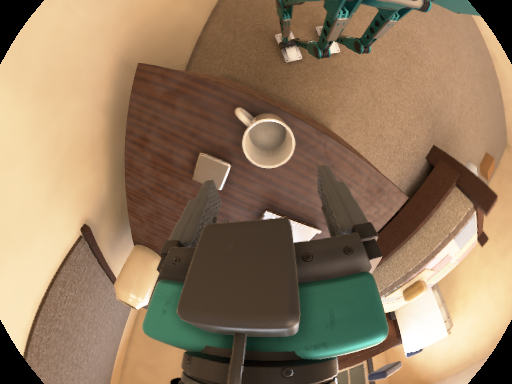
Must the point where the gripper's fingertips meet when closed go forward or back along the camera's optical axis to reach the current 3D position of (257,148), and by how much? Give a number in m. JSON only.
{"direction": "forward", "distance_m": 0.194}

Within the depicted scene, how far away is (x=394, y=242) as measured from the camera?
4.106ft

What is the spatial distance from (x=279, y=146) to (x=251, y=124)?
0.11 metres

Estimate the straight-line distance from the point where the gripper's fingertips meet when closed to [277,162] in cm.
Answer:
15.5

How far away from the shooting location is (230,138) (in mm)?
350

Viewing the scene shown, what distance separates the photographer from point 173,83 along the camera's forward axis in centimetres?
27.8

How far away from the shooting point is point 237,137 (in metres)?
0.35

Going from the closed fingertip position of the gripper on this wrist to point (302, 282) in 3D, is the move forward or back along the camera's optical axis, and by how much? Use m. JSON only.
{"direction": "back", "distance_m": 0.101}

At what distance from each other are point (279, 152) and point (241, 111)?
0.11 metres

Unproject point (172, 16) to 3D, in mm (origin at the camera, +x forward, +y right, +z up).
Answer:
(423, -384, 806)

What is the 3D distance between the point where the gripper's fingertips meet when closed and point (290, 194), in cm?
27.9

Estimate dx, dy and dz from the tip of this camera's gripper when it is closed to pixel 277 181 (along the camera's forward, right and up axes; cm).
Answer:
(24.8, 4.2, 1.9)

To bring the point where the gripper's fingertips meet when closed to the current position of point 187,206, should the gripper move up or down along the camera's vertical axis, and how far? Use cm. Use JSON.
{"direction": "down", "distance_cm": 1.8}

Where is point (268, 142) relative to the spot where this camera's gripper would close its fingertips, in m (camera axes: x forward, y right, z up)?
(0.188, 0.016, 0.096)

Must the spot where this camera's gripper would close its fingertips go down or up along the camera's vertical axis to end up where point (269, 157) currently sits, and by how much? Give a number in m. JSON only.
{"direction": "up", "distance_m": 0.061}

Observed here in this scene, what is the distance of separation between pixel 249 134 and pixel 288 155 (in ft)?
0.33

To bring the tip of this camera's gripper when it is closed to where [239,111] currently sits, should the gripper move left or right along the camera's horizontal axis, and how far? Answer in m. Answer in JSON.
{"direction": "left", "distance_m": 0.037}

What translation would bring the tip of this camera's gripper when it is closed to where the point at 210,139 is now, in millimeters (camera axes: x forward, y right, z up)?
(194, -108, 107)

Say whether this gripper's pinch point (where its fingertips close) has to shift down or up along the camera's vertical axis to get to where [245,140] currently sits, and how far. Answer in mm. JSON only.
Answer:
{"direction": "up", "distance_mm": 82}

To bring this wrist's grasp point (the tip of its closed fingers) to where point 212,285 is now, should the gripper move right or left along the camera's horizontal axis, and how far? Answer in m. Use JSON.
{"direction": "left", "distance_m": 0.021}
